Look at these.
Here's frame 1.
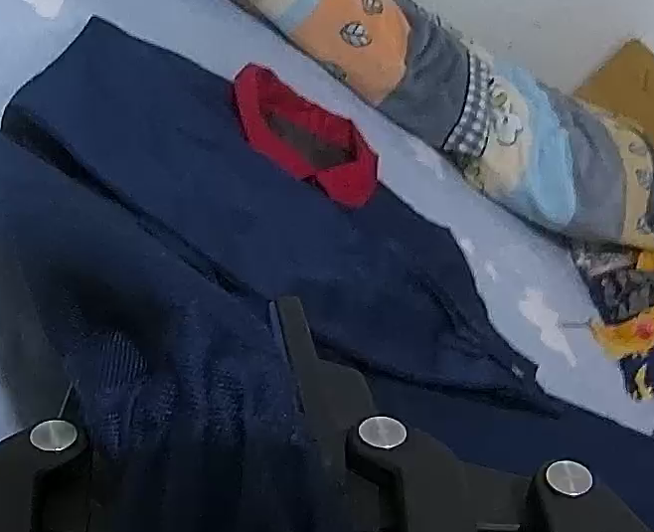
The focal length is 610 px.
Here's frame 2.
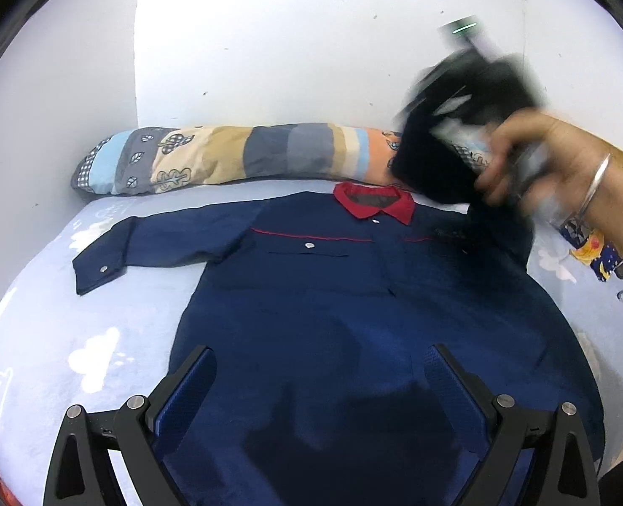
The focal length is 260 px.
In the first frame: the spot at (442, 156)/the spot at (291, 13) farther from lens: The spot at (442, 156).
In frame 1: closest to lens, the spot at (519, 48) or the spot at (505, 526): The spot at (505, 526).
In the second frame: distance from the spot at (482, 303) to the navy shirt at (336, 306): 194mm.
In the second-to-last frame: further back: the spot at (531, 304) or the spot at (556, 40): The spot at (556, 40).
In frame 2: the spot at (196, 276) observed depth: 342mm.
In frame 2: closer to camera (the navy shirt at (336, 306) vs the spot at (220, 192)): The navy shirt at (336, 306).
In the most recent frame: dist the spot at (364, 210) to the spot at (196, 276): 311mm.
